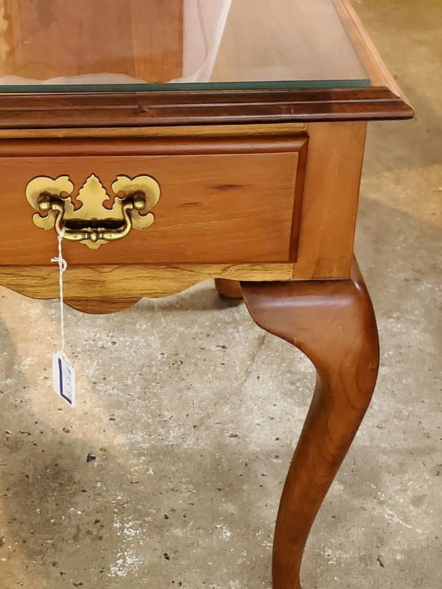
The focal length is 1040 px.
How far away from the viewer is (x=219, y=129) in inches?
30.4

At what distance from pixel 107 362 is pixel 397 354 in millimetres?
417

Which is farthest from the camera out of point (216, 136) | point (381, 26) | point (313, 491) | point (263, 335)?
point (381, 26)

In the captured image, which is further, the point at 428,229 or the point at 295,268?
the point at 428,229

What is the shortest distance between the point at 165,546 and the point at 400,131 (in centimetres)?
113

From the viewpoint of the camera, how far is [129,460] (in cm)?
134

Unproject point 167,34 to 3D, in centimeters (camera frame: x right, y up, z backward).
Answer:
(-4, 21, -81)

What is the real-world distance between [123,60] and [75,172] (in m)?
0.09

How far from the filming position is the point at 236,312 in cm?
162

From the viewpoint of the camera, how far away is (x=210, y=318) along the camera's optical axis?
5.23ft

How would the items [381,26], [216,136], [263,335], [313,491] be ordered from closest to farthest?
[216,136] < [313,491] < [263,335] < [381,26]

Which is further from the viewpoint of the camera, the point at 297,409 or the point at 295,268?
the point at 297,409

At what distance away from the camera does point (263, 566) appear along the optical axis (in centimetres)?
122

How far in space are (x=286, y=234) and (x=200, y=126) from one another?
0.13 m

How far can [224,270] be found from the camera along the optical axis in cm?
86

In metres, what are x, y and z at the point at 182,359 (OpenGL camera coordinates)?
(-0.06, -0.09, -1.51)

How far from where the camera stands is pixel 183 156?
0.78 m

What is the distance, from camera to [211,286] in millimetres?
1658

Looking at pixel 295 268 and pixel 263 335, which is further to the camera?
pixel 263 335

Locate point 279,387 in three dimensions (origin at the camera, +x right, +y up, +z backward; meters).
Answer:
(0.08, -0.13, -1.48)

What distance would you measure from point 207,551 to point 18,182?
1.99 feet

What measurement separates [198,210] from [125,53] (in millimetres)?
135

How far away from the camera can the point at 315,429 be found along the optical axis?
3.16 ft
